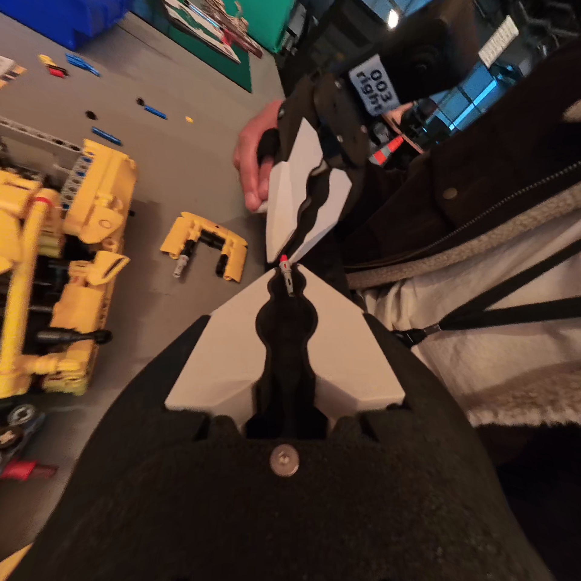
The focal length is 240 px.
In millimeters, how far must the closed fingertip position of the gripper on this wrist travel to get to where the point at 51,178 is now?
176

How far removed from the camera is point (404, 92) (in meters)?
0.17

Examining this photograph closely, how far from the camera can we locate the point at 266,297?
0.344ft

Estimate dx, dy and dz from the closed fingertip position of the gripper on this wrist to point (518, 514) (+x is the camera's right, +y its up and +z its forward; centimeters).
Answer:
(15.3, -16.5, 1.2)

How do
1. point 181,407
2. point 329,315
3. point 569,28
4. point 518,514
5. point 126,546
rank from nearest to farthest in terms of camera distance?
point 126,546
point 181,407
point 329,315
point 518,514
point 569,28

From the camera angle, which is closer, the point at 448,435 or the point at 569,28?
the point at 448,435

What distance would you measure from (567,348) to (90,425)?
0.34 metres

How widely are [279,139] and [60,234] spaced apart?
0.14m

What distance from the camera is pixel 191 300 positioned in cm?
19.6

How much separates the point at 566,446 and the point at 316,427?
0.17 meters

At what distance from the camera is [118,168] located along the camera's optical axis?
6.60 inches

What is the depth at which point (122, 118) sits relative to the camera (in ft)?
0.90

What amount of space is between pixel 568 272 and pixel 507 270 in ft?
0.17

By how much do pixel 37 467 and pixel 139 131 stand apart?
31.5cm

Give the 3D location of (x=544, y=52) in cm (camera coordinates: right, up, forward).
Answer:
(403.9, 378.9, 387.6)

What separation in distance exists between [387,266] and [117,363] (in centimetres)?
31.8

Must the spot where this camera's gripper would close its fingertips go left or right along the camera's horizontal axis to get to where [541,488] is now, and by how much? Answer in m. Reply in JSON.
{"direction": "right", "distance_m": 0.168}

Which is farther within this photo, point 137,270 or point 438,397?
point 137,270

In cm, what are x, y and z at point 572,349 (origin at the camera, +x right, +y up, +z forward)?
(22.7, -4.8, 19.6)

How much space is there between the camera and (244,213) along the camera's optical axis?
0.30m

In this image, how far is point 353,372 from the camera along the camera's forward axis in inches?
2.85

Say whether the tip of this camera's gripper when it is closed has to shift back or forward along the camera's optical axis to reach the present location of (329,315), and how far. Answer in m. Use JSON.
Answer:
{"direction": "back", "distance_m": 0.058}

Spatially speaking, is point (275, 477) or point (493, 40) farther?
point (493, 40)

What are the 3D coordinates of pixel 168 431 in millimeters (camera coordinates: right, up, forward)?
(-29, -34, 58)

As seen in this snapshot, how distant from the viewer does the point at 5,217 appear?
9.6 cm

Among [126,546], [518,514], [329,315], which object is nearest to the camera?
[126,546]

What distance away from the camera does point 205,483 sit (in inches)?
1.83
